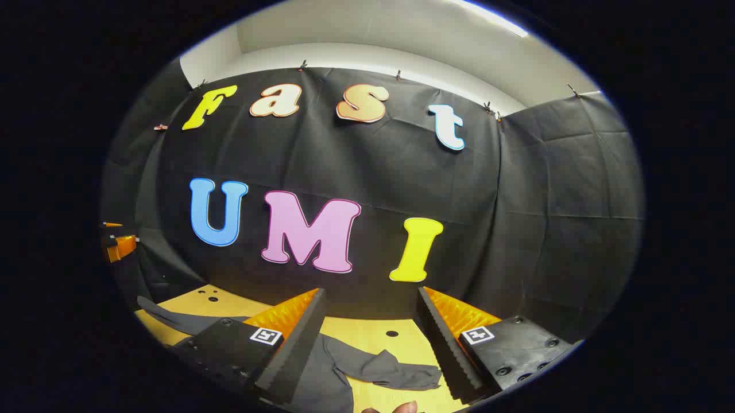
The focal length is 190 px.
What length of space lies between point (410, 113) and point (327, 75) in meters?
0.482

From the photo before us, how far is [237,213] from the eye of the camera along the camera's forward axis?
1.908 feet

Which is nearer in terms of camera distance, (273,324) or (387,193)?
(273,324)

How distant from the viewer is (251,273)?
62.0cm

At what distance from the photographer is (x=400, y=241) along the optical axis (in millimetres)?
689

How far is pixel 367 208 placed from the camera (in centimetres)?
66.7

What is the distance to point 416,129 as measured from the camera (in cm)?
71.8

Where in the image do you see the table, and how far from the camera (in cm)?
[367,335], 59.5 cm

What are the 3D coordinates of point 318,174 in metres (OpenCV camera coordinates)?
(-0.184, -0.154, 0.642)

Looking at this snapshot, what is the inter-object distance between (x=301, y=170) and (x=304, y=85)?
0.508 m

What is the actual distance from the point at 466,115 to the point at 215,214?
4.509 feet

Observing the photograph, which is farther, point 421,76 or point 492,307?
point 421,76

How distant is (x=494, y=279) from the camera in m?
0.595

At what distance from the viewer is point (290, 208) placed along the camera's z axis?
0.622m

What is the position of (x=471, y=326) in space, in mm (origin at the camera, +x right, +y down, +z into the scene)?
(57, 73, 71)

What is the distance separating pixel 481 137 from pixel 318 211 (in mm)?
948

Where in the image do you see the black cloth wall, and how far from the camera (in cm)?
(516, 229), 60.5 cm

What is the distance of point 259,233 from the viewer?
1.999 ft

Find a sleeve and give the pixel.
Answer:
[396, 372]

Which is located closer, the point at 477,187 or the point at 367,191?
the point at 367,191
